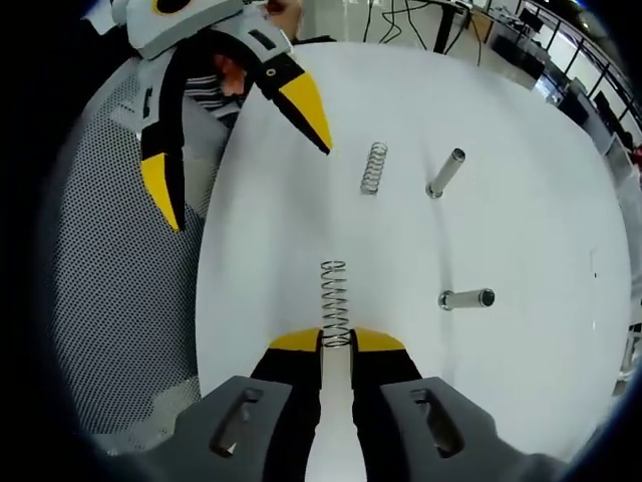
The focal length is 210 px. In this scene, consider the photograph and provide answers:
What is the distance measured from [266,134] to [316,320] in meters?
0.20

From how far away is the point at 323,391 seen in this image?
0.14 metres

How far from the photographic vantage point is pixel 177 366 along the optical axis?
0.14 metres

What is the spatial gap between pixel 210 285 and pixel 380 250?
0.15 m

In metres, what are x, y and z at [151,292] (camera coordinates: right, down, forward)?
(-0.168, 0.052, 0.144)

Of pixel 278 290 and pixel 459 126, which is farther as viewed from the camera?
pixel 459 126

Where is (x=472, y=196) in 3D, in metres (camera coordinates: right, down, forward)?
(0.146, -0.042, 0.179)

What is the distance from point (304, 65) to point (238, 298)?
351 millimetres

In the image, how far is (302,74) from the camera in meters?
0.10

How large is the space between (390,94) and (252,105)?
0.613ft

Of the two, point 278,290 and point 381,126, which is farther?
point 381,126

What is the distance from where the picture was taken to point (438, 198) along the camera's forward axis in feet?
0.59

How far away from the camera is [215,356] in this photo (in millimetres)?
146

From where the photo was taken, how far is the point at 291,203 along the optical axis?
0.18 metres

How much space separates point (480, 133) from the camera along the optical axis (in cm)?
20.7

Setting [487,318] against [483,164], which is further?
[483,164]

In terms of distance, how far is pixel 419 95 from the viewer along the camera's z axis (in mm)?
229

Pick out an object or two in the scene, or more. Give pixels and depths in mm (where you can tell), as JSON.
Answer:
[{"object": "white table", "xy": [522, 382]}, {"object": "held spring", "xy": [333, 285]}, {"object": "loose spring", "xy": [373, 166], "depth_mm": 190}]
